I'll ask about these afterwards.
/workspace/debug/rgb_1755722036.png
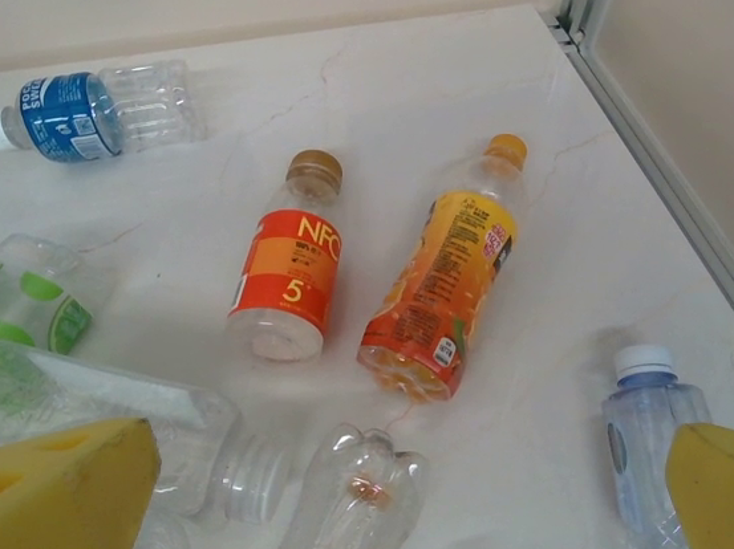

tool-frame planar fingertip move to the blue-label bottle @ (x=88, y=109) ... 23.9 cm to the left and 0.1 cm up
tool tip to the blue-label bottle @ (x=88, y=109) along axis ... 32.2 cm
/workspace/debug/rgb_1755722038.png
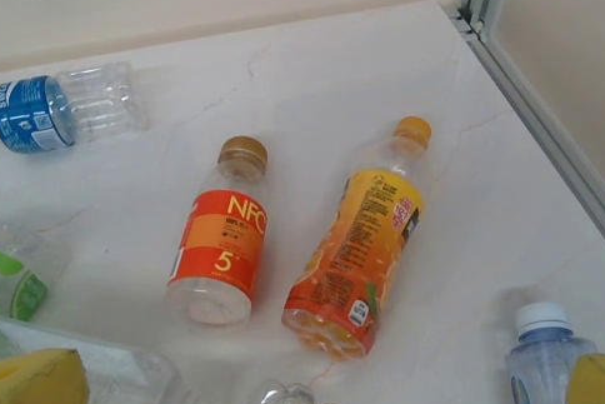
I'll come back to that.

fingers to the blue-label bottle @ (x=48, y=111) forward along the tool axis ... 33.6 cm
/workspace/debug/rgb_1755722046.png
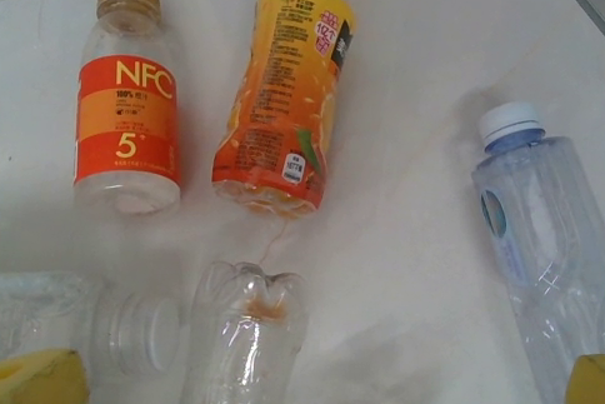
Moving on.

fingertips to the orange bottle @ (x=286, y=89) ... 19.8 cm
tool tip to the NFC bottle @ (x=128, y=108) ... 22.8 cm
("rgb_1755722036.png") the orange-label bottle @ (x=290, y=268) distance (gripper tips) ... 22.7 cm
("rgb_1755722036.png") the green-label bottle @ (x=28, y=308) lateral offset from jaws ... 22.0 cm to the left
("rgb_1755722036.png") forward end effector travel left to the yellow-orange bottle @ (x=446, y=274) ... 20.4 cm
